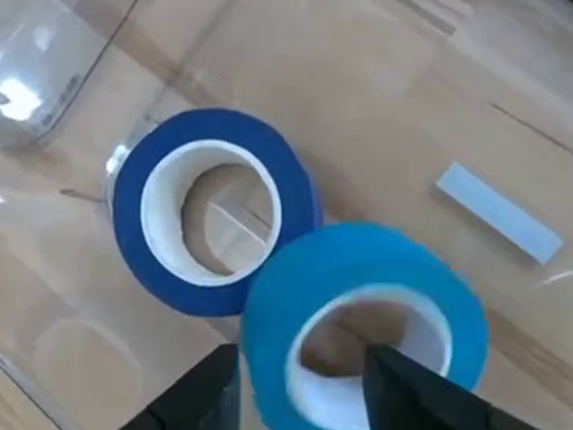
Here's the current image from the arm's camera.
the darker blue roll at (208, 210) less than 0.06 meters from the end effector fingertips nope
